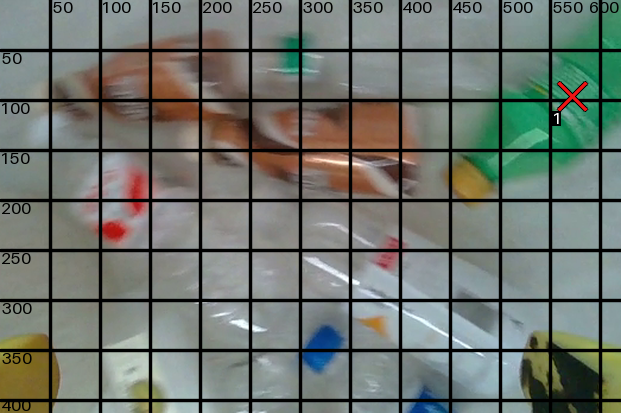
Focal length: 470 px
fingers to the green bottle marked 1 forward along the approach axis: 0.183 m.
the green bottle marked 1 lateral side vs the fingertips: Right.
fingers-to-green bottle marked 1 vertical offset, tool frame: 0.002 m up.
